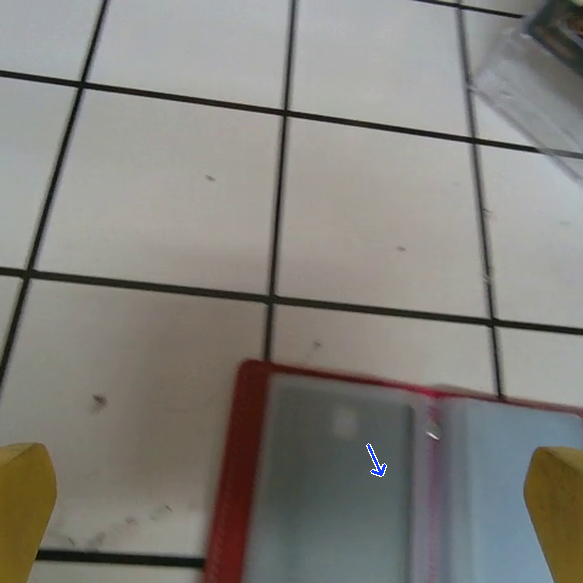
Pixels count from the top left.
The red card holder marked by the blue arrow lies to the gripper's right.
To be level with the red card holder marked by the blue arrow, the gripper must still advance 6.3 centimetres.
